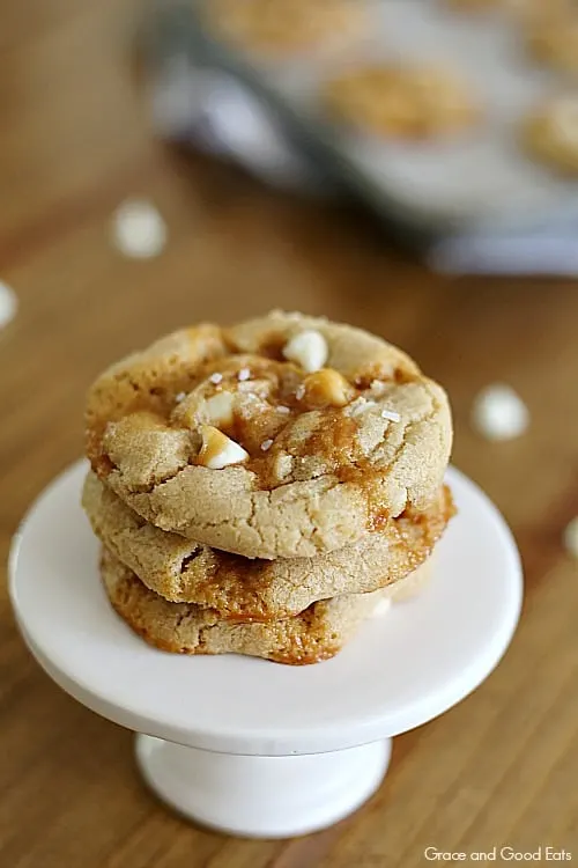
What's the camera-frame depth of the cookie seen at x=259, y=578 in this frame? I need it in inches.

15.4 in

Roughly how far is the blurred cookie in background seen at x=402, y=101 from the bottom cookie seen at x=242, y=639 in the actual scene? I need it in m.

0.380 m

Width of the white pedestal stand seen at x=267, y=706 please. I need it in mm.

104 mm

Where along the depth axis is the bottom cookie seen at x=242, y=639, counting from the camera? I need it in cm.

40.1 cm

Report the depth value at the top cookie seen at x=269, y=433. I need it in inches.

15.9 in

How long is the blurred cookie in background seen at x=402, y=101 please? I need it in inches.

2.6 in

